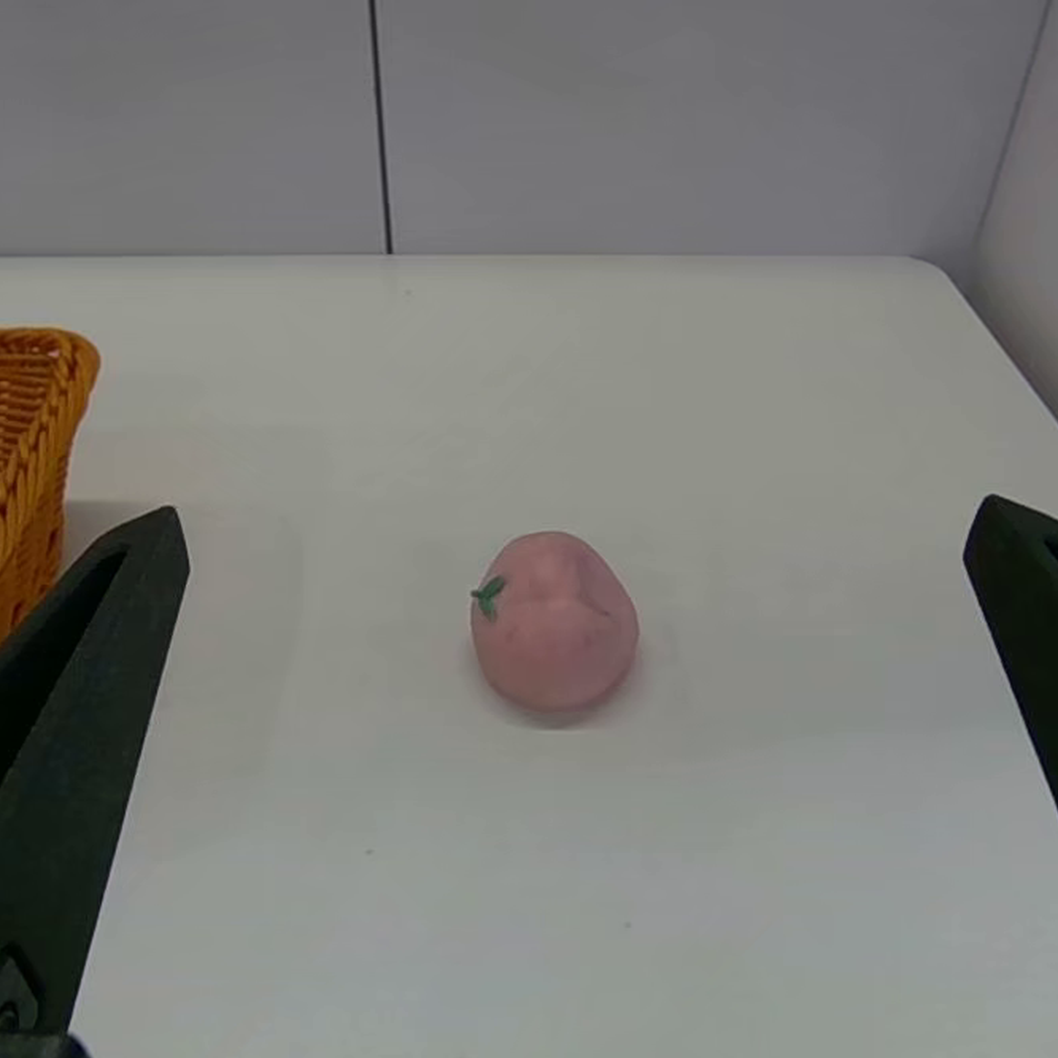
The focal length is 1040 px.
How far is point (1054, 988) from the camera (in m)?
0.36
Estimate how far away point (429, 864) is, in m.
0.41
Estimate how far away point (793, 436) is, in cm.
62.2
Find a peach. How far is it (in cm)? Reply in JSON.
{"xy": [556, 618], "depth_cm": 44.1}
